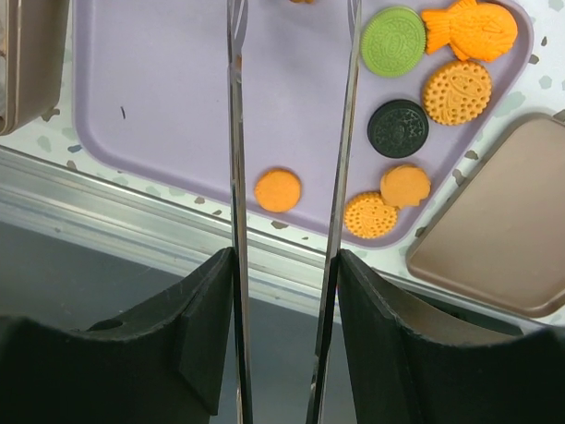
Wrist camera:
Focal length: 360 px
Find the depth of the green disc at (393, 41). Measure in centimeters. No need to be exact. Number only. 25
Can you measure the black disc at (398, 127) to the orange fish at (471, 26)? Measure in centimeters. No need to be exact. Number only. 8
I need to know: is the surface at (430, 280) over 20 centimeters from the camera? Yes.
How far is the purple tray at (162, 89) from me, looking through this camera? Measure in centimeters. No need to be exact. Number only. 29
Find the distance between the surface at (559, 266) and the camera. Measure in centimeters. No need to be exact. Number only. 36
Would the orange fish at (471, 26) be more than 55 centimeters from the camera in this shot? No.
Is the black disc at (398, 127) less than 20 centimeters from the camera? No.
